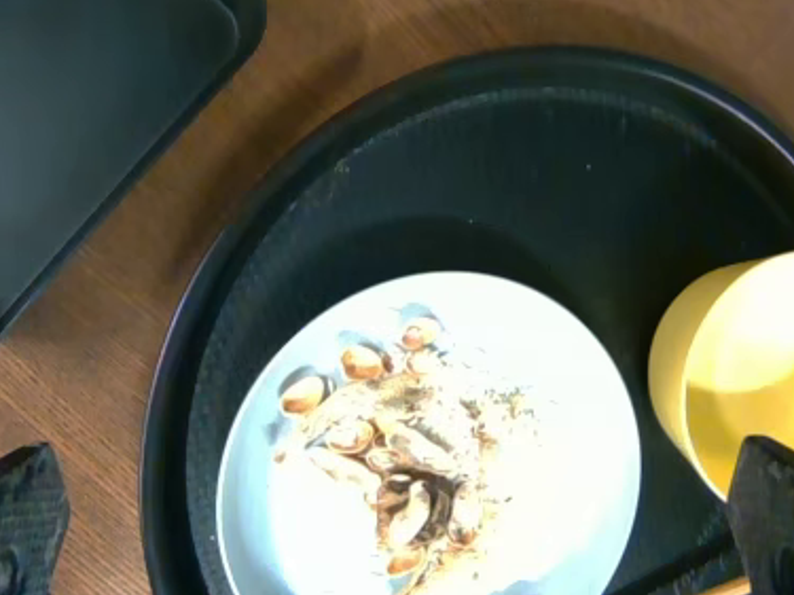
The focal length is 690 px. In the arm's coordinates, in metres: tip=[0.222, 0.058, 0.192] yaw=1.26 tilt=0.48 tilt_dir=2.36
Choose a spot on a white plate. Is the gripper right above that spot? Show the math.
White plate: at (517, 337)
Where the gripper would land: (290, 299)
Offset right in the picture ~ 0.102 m
Offset up in the picture ~ -0.019 m
Picture right, in the arm's axes = (cos(yaw), sin(yaw)) = (cos(1.26), sin(1.26)) = (0.306, 0.952)
Picture up, in the arm's axes = (-sin(yaw), cos(yaw)) = (-0.952, 0.306)
Move = offset right * picture right + offset up * picture up = 0.102 * (0.306, 0.952) + (-0.019) * (-0.952, 0.306) = (0.049, 0.091) m
New position = tip + move = (0.222, 0.058) + (0.049, 0.091) = (0.271, 0.149) m
Distance to move = sqrt(0.049**2 + 0.091**2) = 0.103 m
Lined up (within 0.02 m)? 0.103 >= 0.02, so no
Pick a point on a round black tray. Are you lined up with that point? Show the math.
Round black tray: at (555, 168)
Where the gripper would land: (290, 299)
Offset right in the picture ~ 0.120 m
Offset up in the picture ~ 0.058 m
Picture right, in the arm's axes = (cos(yaw), sin(yaw)) = (cos(1.26), sin(1.26)) = (0.306, 0.952)
Picture up, in the arm's axes = (-sin(yaw), cos(yaw)) = (-0.952, 0.306)
Move = offset right * picture right + offset up * picture up = 0.120 * (0.306, 0.952) + 0.058 * (-0.952, 0.306) = (-0.018, 0.132) m
New position = tip + move = (0.222, 0.058) + (-0.018, 0.132) = (0.204, 0.190) m
Distance to move = sqrt((-0.018)**2 + 0.132**2) = 0.133 m
Lined up (within 0.02 m)? 0.133 >= 0.02, so no
